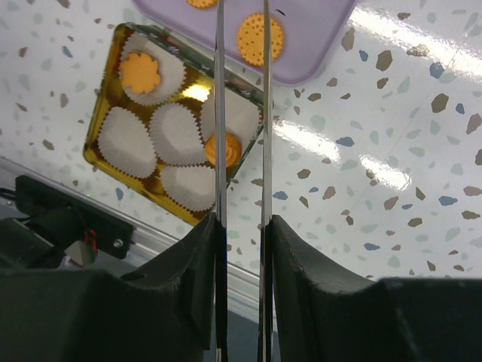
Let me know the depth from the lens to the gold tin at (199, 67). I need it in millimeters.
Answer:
282 mm
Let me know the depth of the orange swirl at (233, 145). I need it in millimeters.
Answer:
333 mm
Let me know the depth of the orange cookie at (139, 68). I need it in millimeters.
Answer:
323 mm
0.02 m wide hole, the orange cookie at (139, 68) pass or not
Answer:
Nope
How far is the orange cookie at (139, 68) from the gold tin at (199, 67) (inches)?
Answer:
3.3 in
